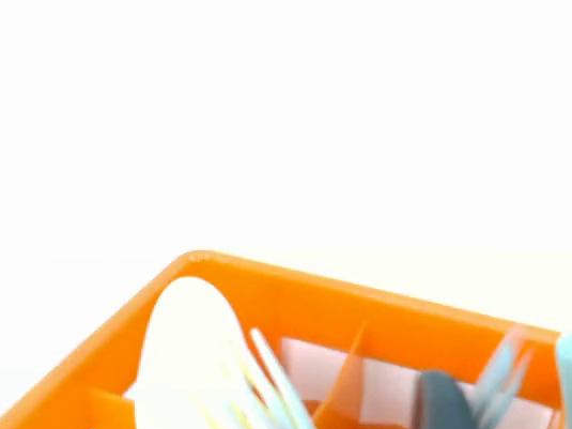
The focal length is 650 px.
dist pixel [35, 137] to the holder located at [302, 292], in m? 0.126 m
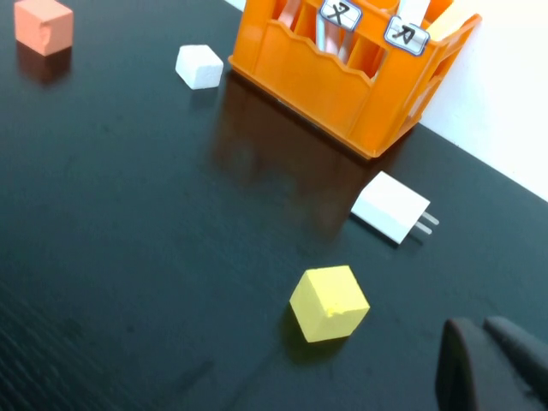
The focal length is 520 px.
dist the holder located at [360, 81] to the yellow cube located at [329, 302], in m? 0.244 m
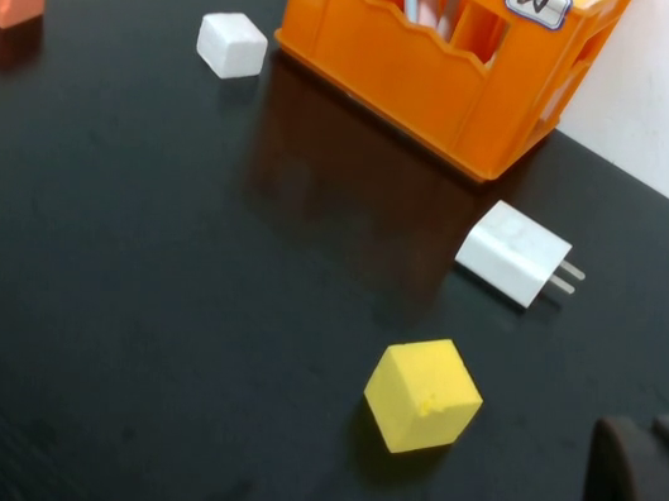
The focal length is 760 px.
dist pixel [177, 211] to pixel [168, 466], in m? 0.154 m
